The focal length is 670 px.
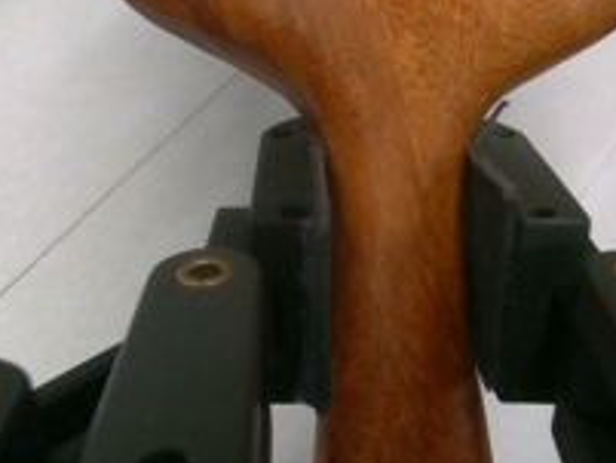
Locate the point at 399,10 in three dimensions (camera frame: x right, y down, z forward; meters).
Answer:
(0.012, -0.029, 0.087)

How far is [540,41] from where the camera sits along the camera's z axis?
0.091 m

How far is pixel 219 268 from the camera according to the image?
76 mm

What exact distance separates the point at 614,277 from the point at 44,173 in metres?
0.138

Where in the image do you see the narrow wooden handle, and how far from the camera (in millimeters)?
(399,314), 83 millimeters

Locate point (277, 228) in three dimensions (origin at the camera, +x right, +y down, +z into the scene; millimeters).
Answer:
(-3, 0, 76)

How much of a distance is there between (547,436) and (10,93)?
15.8 cm

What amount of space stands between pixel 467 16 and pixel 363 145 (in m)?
0.023

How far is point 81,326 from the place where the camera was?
0.512ft

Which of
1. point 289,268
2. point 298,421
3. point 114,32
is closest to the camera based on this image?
point 289,268

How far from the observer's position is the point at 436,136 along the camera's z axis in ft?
0.286

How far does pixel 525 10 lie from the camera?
9.0 centimetres

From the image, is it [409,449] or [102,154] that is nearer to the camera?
[409,449]

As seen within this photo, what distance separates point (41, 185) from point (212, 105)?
0.047 m

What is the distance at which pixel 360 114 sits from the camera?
0.087 metres

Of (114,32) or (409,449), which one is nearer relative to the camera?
(409,449)

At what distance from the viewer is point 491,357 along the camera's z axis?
3.10 inches

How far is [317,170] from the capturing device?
87 millimetres
